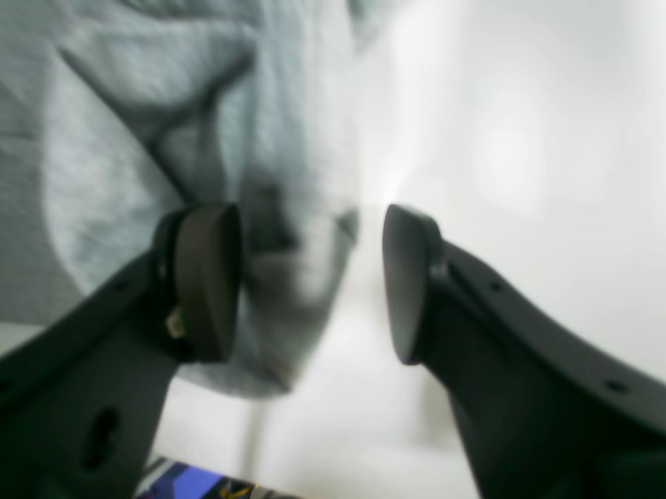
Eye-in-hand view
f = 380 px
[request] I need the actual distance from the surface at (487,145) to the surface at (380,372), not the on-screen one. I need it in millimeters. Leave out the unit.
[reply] 90
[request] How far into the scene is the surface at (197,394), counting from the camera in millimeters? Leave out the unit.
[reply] 174
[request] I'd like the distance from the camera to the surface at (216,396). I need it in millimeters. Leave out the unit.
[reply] 171
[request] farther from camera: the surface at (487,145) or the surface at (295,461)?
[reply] surface at (295,461)
